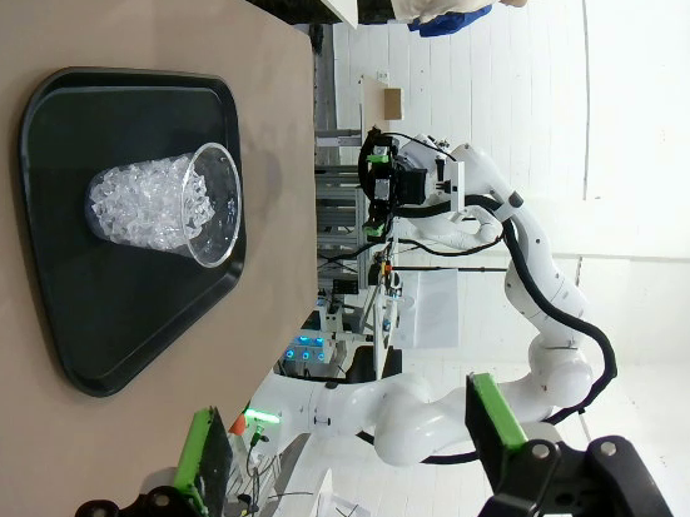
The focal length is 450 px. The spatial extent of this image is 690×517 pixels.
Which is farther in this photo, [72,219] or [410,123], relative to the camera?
[410,123]

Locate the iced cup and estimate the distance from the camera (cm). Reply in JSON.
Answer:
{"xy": [165, 205], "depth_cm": 29.4}

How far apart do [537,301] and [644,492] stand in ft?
2.172

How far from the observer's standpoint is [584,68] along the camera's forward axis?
296.1cm

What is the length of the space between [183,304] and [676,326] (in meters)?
4.206

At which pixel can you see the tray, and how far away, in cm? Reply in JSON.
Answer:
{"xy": [123, 358], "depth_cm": 38.6}

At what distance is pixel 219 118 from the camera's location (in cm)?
51.7

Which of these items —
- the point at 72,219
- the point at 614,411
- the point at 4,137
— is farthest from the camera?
the point at 614,411

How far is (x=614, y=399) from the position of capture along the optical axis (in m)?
2.947

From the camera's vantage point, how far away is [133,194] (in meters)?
0.300

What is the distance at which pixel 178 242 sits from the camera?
31.8 cm

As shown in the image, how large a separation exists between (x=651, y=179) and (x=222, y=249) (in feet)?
12.335

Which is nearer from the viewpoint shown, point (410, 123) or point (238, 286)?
point (238, 286)

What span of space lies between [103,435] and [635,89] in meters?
3.847

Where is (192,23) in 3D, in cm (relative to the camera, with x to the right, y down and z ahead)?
(-16.6, -25.8, 42.9)

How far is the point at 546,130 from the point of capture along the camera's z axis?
3.215 metres

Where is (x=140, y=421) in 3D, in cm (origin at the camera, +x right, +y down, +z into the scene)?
(-21.1, 16.7, 41.4)

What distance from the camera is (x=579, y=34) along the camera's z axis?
9.463 feet

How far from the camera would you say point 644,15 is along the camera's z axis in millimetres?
2638
